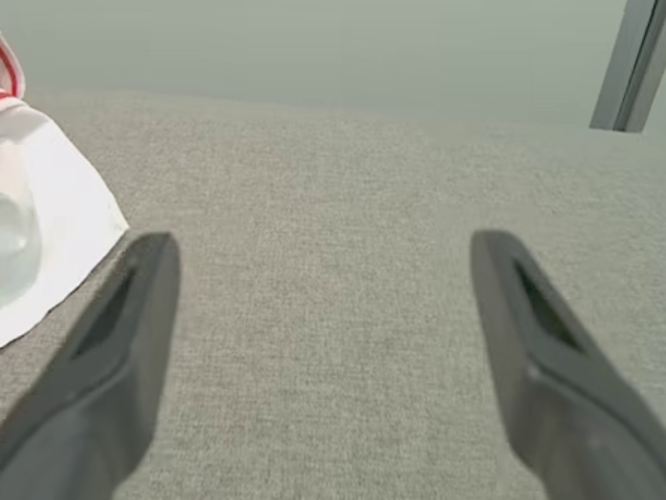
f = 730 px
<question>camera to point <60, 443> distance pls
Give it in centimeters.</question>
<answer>Estimated at 7.4 centimeters.</answer>
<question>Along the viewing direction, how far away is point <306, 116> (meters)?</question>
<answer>Depth: 0.492 meters.</answer>
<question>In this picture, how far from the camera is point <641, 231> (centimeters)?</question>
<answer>Looks like 37.2 centimeters.</answer>
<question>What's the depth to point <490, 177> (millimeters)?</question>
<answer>I'd estimate 412 millimeters.</answer>
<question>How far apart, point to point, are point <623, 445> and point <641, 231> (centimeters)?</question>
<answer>My estimate is 32.9 centimeters.</answer>
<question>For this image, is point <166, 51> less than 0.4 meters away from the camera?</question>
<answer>Nope</answer>
